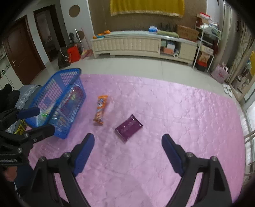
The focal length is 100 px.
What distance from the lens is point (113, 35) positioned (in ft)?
3.845

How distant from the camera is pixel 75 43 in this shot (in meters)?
1.416

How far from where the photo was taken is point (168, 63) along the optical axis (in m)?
1.291

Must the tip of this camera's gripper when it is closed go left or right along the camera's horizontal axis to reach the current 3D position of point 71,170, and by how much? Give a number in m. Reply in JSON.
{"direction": "left", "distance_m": 0.044}

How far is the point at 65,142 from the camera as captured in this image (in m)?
0.274

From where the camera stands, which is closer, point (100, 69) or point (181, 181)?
point (181, 181)

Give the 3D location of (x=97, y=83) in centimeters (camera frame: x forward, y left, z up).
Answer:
(43.9, 14.4, 12.2)

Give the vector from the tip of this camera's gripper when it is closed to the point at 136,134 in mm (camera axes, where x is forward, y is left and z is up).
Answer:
(157, -24, -41)

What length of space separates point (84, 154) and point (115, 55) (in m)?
1.726

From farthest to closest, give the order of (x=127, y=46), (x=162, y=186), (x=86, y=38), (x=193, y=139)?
(x=86, y=38) → (x=127, y=46) → (x=193, y=139) → (x=162, y=186)

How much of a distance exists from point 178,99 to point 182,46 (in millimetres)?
1282

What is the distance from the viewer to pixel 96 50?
1425 millimetres

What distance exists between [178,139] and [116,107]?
23.7cm

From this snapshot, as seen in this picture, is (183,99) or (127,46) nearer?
(183,99)

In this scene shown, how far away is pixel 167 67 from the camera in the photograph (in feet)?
4.038

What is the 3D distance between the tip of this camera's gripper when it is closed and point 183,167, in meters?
0.084

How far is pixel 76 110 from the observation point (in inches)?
13.29

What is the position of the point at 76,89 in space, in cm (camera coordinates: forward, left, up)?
(30.8, 18.3, 6.7)

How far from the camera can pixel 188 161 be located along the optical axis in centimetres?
6.1

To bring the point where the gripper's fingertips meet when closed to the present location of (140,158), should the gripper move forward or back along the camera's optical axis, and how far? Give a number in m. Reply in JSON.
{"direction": "forward", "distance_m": 0.113}

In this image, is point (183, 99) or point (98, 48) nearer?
point (183, 99)

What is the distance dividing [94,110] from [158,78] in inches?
38.34

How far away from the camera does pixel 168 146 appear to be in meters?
0.090

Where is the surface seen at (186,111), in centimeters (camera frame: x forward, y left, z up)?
(31.6, -21.9, -1.1)

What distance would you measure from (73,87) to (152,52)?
139.6 cm

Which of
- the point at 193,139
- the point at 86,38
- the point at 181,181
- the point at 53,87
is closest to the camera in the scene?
the point at 181,181

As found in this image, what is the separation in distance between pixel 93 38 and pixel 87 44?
468mm
